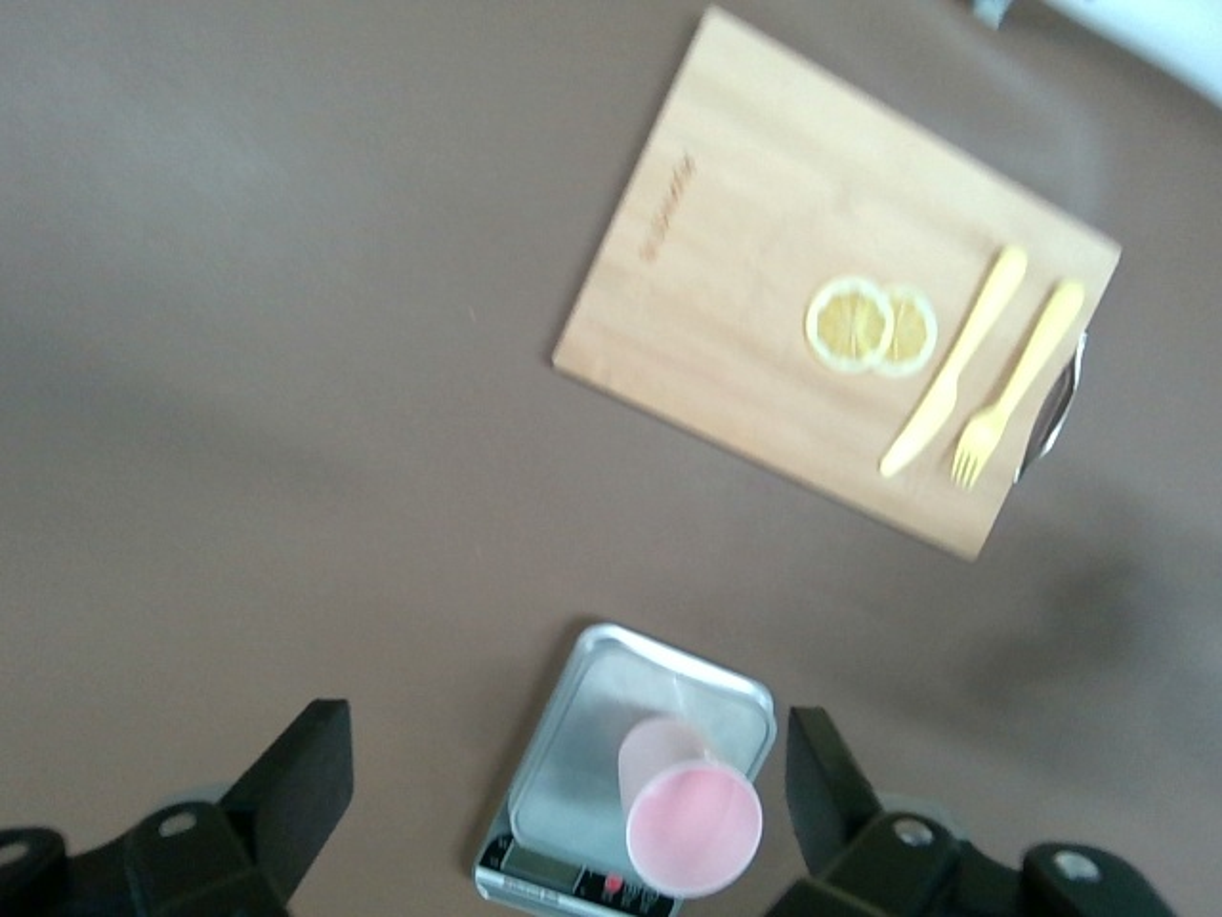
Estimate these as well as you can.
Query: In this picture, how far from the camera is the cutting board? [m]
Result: 0.474
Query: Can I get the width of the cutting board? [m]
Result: 0.325
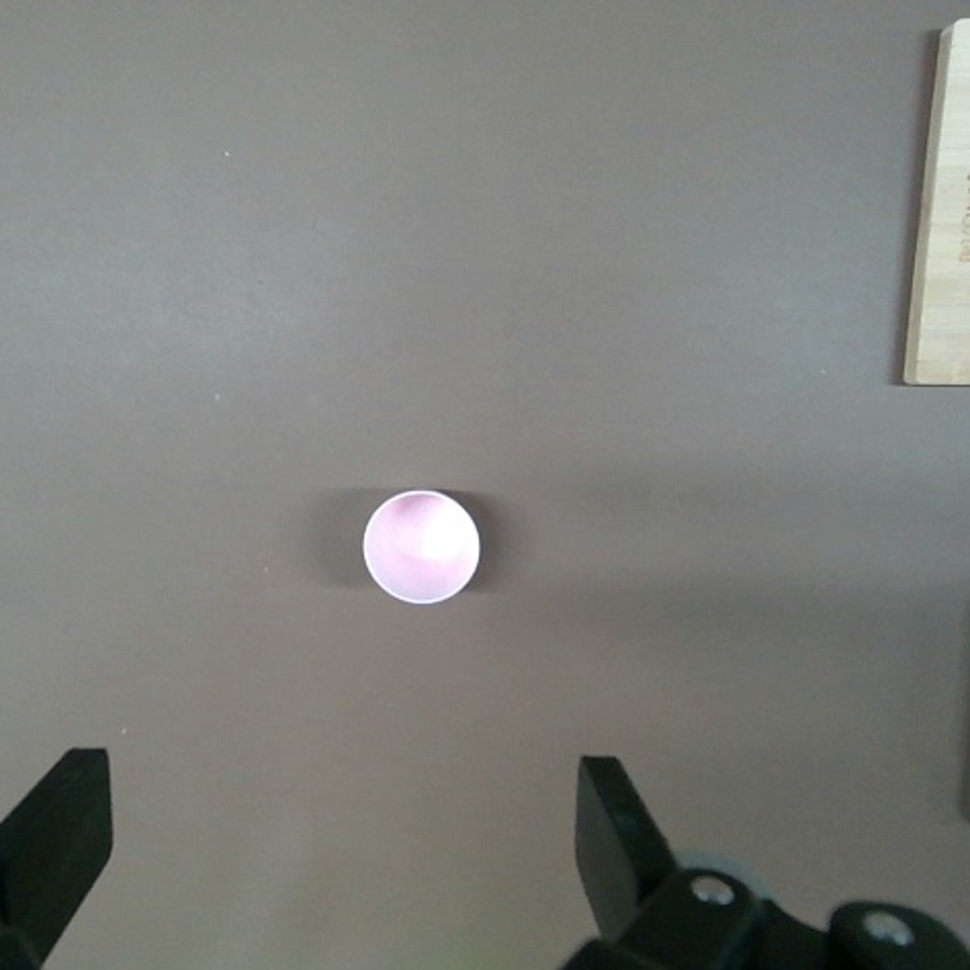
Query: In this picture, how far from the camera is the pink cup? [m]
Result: 0.586
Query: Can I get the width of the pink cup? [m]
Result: 0.084
